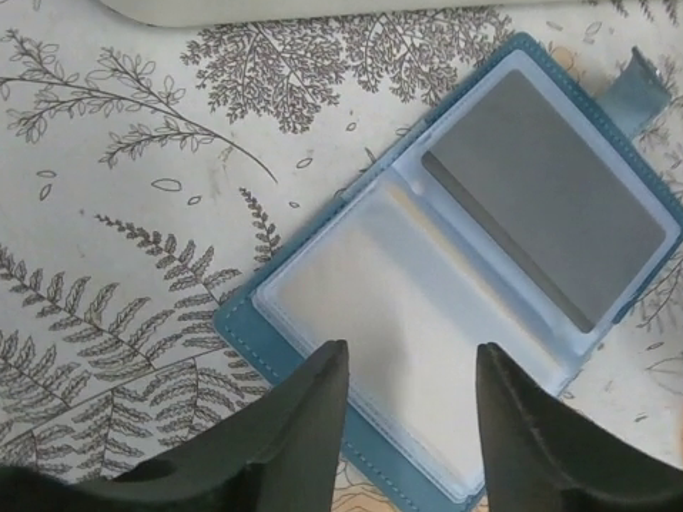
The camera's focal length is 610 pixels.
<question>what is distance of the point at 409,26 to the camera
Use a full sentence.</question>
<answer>The distance from the camera to the point at 409,26 is 8.9 inches.</answer>
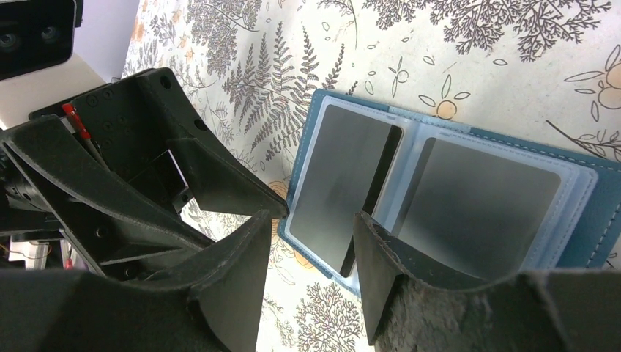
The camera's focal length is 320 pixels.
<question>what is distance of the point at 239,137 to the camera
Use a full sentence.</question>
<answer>The distance from the camera to the point at 239,137 is 10.7 inches.</answer>
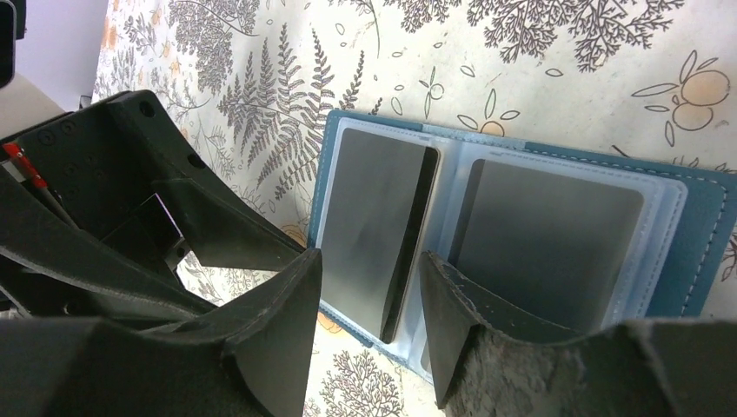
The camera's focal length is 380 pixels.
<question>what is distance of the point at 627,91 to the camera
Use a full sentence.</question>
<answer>The distance from the camera to the point at 627,91 is 4.5 inches.</answer>
